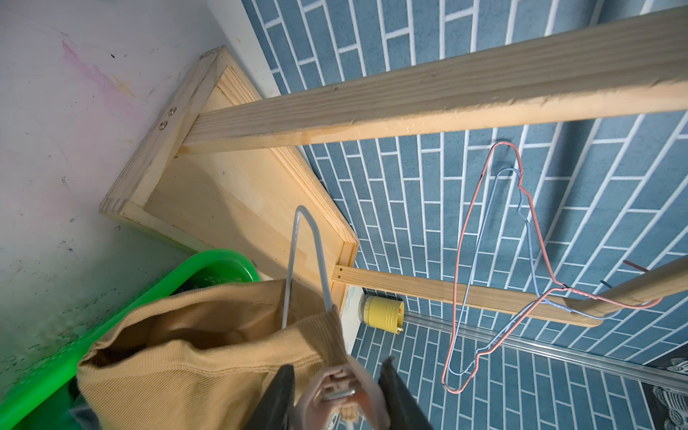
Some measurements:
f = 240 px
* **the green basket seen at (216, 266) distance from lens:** 30 cm
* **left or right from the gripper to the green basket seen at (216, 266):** left
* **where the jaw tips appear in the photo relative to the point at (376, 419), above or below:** above
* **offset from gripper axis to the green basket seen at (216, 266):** left 15 cm, down 8 cm
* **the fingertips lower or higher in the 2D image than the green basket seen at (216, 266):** lower
